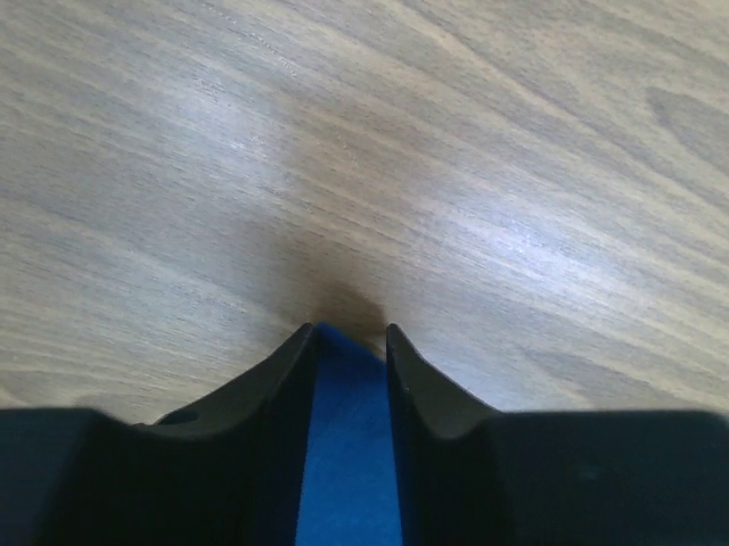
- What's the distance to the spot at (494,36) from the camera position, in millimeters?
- Looks like 133 millimeters.
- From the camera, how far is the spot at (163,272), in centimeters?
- Looks like 14.4 centimeters.
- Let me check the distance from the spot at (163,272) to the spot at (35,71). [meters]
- The distance is about 0.066 meters.
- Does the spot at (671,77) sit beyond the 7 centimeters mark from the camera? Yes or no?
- Yes
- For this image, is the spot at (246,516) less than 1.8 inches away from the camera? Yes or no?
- No
